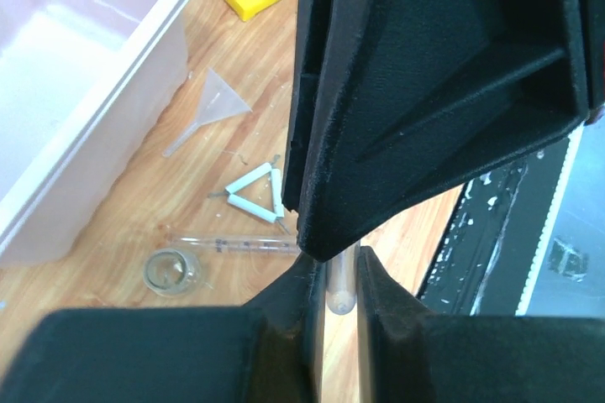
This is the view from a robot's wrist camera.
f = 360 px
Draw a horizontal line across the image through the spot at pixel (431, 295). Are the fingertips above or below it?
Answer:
The fingertips appear above the spot at pixel (431, 295) in the image.
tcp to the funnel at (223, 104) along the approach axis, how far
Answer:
Along the tool axis, the funnel at (223, 104) sits beyond the tool tip by 25.7 centimeters.
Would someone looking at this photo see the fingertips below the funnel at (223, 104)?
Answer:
Yes.
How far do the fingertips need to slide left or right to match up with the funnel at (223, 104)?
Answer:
Taken left-right from the claw, the funnel at (223, 104) is located 13.8 centimeters left.
